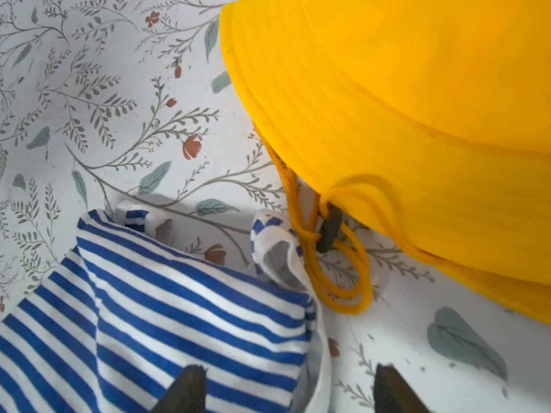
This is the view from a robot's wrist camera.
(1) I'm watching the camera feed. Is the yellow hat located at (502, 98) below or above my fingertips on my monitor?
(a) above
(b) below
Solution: (a)
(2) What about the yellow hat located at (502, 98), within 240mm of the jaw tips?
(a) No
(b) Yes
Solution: (b)
